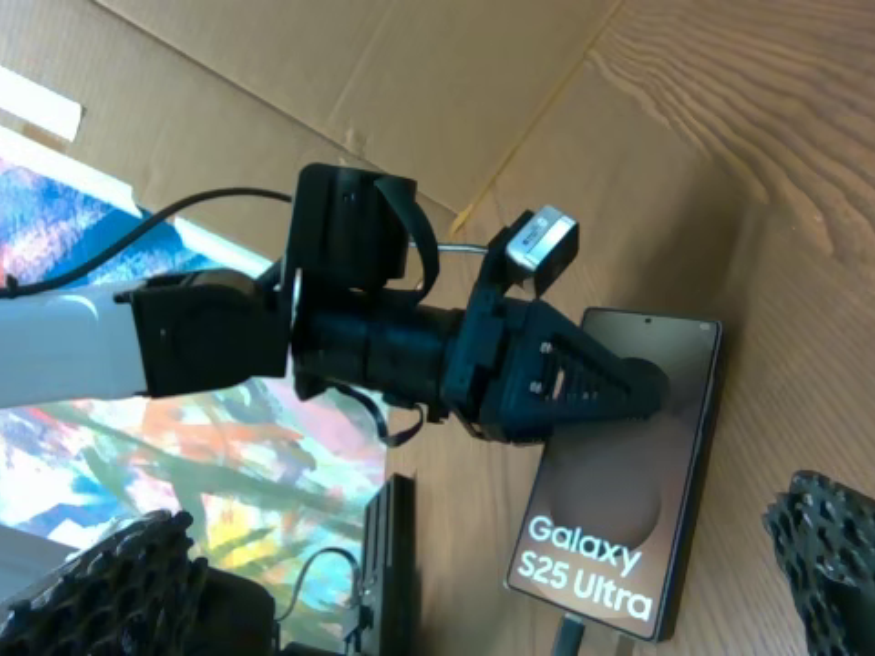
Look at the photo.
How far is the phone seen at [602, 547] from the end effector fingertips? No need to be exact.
~0.23 m.
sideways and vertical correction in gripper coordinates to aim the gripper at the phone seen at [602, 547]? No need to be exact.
0.07 m right / 0.15 m down.
